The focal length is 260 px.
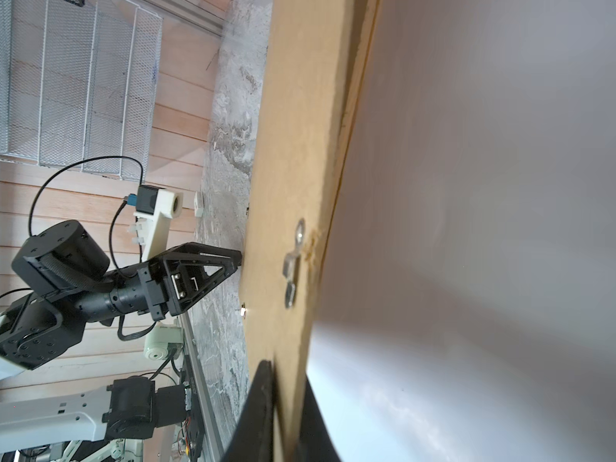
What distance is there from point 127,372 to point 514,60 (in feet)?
3.266

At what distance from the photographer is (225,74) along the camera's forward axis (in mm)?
531

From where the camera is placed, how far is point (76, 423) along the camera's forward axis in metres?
0.362

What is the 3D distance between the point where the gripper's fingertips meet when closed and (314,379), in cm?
12.5

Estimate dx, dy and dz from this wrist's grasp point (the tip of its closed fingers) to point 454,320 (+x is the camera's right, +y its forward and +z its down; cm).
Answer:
(7.8, 3.2, -1.1)

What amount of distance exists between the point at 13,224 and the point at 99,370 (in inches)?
17.05

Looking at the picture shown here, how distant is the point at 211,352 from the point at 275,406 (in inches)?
16.56

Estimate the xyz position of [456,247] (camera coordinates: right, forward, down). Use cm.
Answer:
(6.8, 12.9, 0.7)

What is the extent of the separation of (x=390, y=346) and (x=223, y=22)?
0.734 m

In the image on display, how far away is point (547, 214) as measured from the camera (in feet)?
0.341

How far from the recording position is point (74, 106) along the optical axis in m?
0.465

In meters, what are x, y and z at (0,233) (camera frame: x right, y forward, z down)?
(-0.693, 0.505, 0.006)

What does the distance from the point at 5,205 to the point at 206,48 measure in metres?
0.582

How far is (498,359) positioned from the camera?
11.3 centimetres

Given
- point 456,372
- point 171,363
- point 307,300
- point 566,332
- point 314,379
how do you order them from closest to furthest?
point 307,300, point 566,332, point 456,372, point 314,379, point 171,363

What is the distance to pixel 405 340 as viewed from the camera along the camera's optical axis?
0.476ft

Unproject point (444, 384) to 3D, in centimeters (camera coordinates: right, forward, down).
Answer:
(6.2, 12.8, 6.6)

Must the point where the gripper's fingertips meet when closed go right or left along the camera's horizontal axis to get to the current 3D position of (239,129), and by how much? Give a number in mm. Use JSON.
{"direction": "left", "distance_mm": 103}

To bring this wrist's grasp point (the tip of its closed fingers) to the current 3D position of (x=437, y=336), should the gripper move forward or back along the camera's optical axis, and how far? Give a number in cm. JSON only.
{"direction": "forward", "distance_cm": 3.8}

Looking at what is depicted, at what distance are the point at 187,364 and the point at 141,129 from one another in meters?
0.493

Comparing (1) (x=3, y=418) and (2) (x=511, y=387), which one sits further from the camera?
(1) (x=3, y=418)

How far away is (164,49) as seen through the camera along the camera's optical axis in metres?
0.596

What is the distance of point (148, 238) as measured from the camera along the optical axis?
0.291m

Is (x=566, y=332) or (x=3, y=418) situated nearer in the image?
(x=566, y=332)

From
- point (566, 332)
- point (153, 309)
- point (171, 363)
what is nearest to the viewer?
point (566, 332)

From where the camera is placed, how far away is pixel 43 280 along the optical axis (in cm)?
24.9

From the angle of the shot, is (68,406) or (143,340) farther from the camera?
(143,340)
